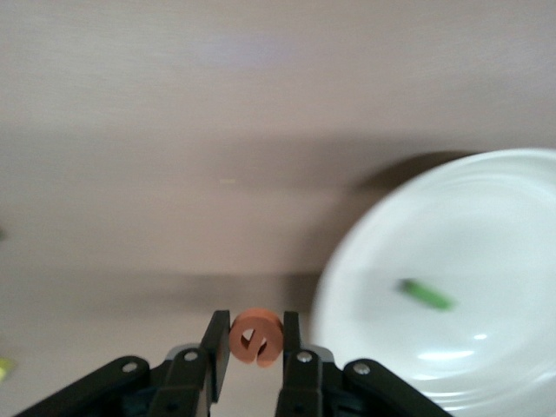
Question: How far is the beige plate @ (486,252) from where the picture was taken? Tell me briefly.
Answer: Estimated at 8.1 inches.

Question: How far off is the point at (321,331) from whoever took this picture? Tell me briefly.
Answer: That's 7.4 inches.

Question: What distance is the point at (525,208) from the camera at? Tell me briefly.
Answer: Maybe 7.7 inches.

